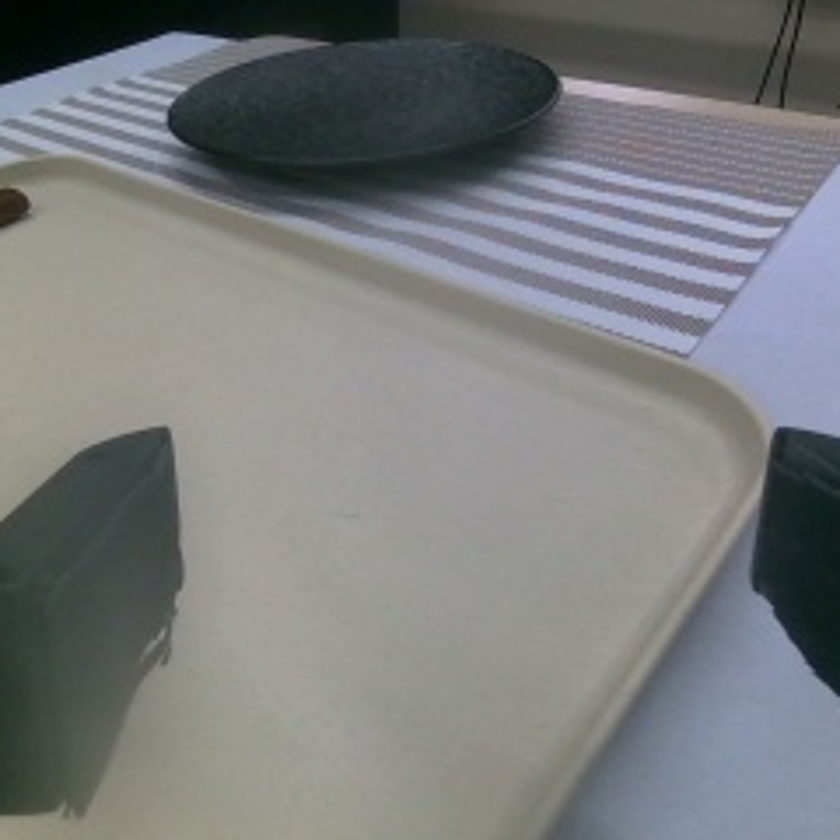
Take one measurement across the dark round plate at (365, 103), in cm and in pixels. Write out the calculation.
True span ≈ 20.0 cm
Edges: (169, 121), (559, 86)
Span in pixels = √((559 − 169)² + (121 − 86)²) = 392 px
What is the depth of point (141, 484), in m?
0.08
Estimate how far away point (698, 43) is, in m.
1.34
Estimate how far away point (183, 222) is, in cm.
33.3
